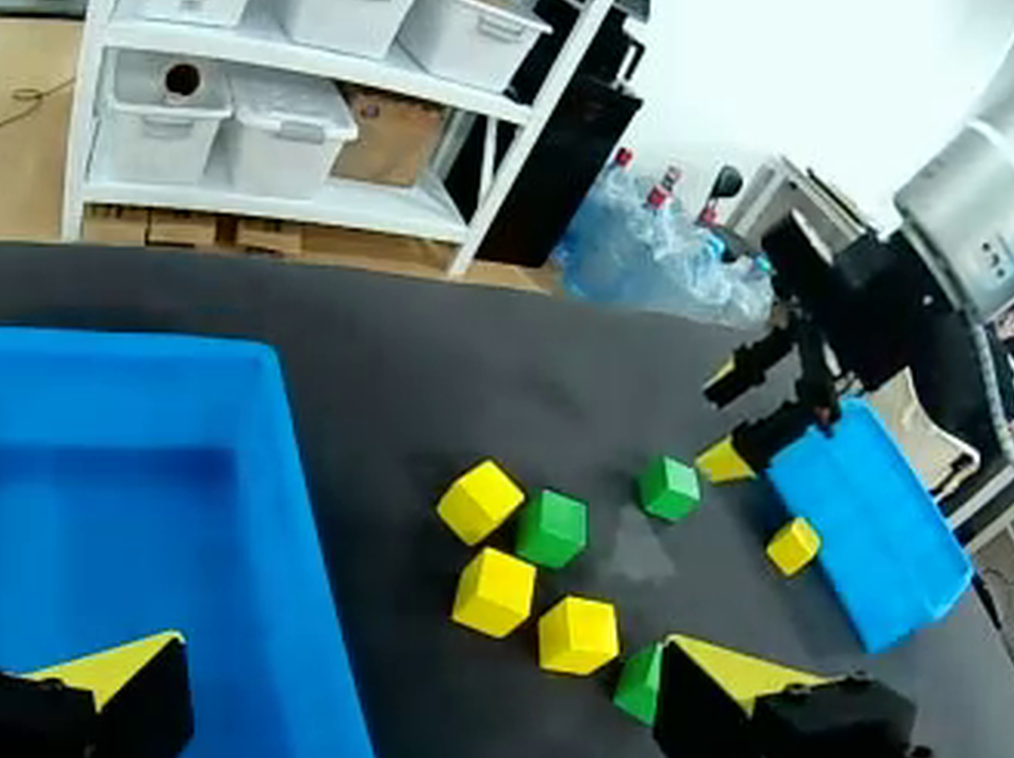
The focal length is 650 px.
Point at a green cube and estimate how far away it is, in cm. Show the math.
Location: (553, 534)
Endpoints: (541, 566), (564, 496)
Size in pixels = √((564 − 541)² + (566 − 496)²) = 74 px
Physical size ≈ 4.2 cm
Depth = focal length × physical size ÷ size in pixels = 650 × 4.2 ÷ 74 = 36.9 cm
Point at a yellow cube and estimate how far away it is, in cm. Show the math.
Location: (476, 503)
Endpoints: (452, 529), (506, 474)
Size in pixels = √((506 − 452)² + (529 − 474)²) = 77 px
Physical size ≈ 4.2 cm
Depth = focal length × physical size ÷ size in pixels = 650 × 4.2 ÷ 77 = 35.5 cm
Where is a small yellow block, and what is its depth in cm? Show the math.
Location: (497, 580)
Endpoints: (481, 629), (511, 554)
Size in pixels = √((511 − 481)² + (629 − 554)²) = 81 px
Physical size ≈ 4.0 cm
Depth = focal length × physical size ÷ size in pixels = 650 × 4.0 ÷ 81 = 32.1 cm
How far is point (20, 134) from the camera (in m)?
1.516
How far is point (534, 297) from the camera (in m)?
0.556
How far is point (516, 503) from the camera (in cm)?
34.9
